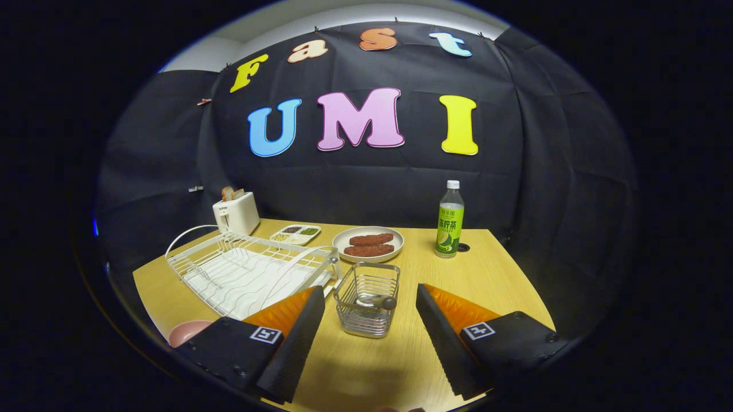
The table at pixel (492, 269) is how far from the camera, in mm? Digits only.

351

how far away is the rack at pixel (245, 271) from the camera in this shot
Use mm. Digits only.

379

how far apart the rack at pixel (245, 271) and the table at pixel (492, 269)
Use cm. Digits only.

60.1

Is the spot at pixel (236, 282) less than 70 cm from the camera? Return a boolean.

true

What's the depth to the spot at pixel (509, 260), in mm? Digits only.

372

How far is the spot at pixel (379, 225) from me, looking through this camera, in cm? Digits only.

77.6

